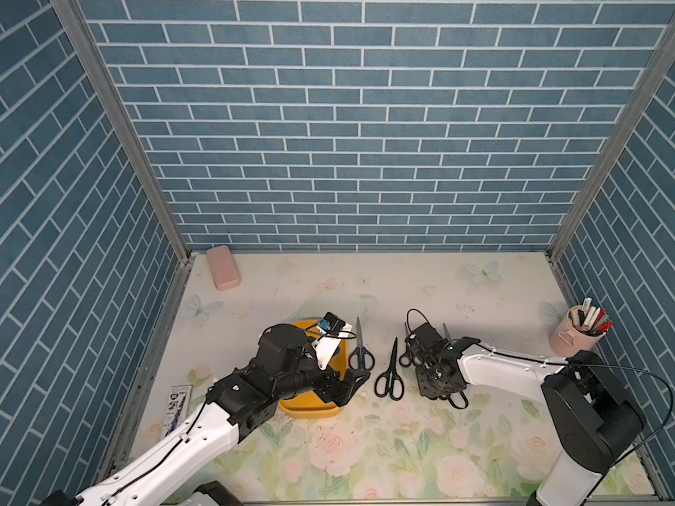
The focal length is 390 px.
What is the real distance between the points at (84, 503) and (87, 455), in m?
0.502
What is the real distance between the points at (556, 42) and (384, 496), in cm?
100.5
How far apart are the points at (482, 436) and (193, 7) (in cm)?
107.6
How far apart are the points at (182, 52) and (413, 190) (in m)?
0.633
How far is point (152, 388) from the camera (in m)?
0.945
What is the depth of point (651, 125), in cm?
87.6
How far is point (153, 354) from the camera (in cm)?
103.3
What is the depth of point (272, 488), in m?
0.804
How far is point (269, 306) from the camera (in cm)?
110.2
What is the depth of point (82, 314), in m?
0.804
